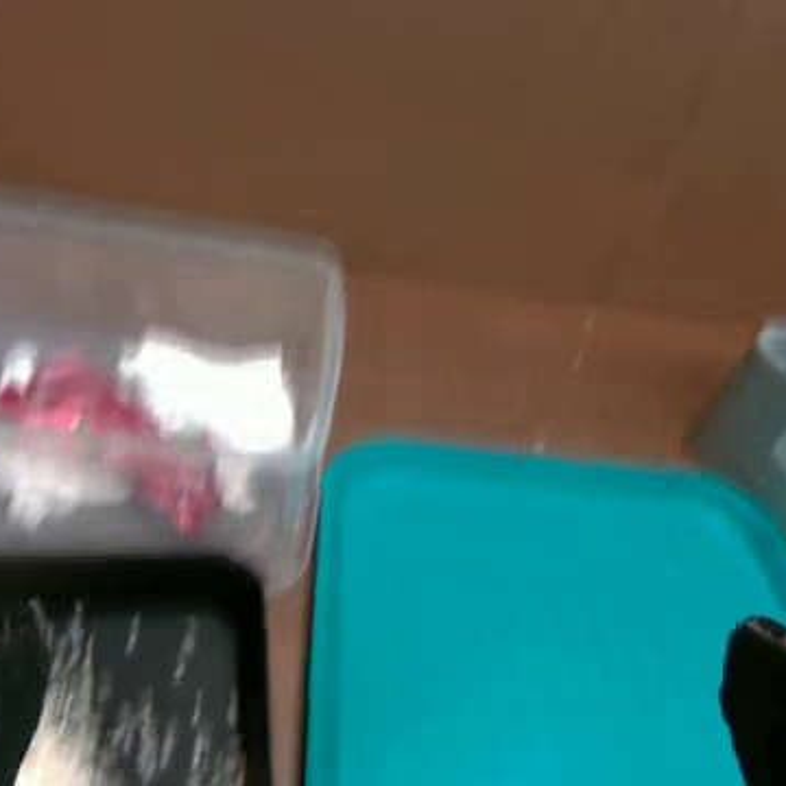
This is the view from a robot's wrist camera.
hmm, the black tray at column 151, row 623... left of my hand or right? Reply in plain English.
Looks like left.
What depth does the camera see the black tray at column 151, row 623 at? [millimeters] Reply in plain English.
I'd estimate 346 mm.
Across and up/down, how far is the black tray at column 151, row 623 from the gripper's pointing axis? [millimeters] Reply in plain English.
Shift 115 mm to the left and 181 mm down.
